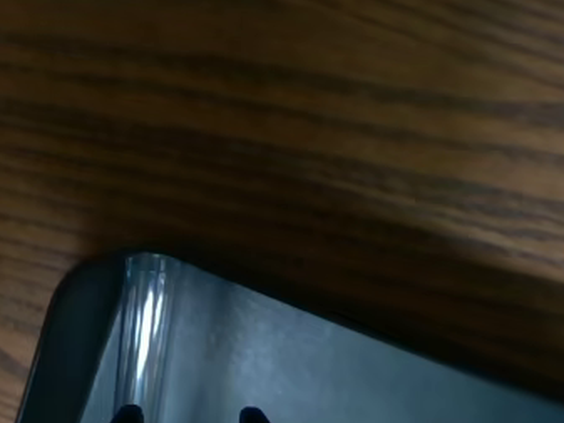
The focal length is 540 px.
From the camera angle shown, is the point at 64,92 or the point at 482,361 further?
the point at 482,361

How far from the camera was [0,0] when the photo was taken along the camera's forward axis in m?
0.150

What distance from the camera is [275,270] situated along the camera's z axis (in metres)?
0.166

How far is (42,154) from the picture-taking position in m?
0.156

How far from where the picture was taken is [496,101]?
165 millimetres

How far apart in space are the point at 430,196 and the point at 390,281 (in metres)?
0.028

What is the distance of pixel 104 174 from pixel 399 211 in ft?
0.287

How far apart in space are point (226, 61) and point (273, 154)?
30 mm

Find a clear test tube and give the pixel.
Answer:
[143,338]

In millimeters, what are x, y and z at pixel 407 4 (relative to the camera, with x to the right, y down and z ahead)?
(33, -56, 159)

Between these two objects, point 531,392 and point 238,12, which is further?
point 531,392

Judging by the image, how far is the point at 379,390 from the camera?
17.3cm

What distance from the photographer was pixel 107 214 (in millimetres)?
161

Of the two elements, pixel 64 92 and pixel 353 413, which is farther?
pixel 353 413

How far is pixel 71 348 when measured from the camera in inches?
6.47

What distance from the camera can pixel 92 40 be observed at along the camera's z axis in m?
0.153

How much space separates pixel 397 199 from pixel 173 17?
0.272 ft

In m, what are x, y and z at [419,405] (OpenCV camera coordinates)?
(0.042, 0.060, 0.175)
